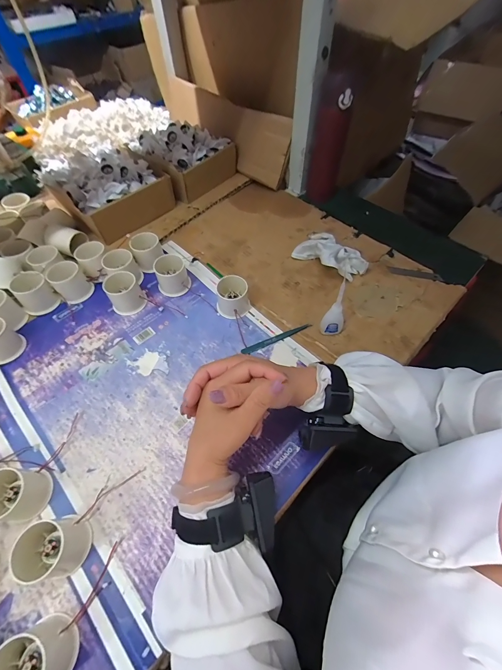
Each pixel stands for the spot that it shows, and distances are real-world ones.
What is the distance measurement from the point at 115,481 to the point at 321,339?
1.152 feet

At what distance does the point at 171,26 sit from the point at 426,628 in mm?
1076

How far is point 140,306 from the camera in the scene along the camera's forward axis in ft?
1.59

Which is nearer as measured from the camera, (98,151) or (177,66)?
(98,151)

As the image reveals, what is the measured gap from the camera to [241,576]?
0.847 ft

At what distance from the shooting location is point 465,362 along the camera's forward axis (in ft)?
4.49

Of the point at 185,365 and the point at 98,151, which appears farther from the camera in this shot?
the point at 98,151

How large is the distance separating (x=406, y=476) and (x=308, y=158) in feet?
2.08

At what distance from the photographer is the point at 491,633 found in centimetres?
15.7

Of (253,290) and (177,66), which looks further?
(177,66)

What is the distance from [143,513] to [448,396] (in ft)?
1.27

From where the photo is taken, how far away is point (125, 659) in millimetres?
277

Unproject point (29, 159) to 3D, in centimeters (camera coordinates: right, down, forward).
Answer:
(-55.2, -43.6, 71.2)

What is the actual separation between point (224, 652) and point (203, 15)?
106.2 cm

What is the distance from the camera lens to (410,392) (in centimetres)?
34.2

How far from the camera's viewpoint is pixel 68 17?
1.74m

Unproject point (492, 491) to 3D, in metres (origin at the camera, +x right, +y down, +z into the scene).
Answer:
(0.188, 0.122, 0.222)

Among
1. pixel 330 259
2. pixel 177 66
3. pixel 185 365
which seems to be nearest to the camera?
pixel 185 365

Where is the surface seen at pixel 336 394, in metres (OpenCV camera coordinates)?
(0.099, 0.069, 0.331)

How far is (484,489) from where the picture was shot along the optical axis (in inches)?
8.96

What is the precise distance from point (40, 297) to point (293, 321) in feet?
1.40

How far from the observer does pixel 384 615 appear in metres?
0.22

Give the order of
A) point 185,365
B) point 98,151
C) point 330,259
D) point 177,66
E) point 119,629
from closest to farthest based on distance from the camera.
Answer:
point 119,629
point 185,365
point 330,259
point 98,151
point 177,66
